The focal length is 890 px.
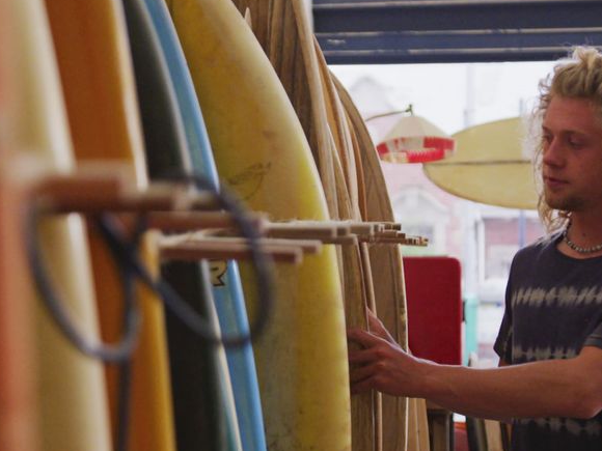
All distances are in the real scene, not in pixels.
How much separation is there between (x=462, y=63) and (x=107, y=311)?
4.99m

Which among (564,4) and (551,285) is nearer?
(551,285)

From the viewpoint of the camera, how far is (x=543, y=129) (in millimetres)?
1817

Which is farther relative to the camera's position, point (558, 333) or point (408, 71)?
point (408, 71)

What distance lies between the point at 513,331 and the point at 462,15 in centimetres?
361

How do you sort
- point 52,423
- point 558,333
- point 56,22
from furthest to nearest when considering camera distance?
point 558,333 → point 56,22 → point 52,423

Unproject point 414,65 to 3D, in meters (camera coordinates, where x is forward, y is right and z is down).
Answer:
(5.27, 0.66, -0.94)

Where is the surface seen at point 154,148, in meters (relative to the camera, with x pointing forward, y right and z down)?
(0.60, -0.10, -0.05)

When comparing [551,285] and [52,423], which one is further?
[551,285]

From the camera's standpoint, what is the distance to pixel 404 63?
5.24 m

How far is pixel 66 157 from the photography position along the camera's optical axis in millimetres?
343

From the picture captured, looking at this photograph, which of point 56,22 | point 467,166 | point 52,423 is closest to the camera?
point 52,423

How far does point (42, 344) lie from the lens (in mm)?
349

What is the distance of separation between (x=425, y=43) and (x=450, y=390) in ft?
12.8

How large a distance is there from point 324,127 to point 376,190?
70 centimetres

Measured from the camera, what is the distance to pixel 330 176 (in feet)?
3.61

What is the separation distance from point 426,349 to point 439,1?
9.68 feet

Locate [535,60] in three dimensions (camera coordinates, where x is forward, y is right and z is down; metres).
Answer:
(5.15, 1.33, -0.94)

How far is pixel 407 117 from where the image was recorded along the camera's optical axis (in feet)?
15.1

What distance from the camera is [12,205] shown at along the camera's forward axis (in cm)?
25

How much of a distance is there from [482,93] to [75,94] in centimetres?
499

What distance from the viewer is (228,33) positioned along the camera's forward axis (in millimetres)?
868

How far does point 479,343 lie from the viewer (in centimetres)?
532
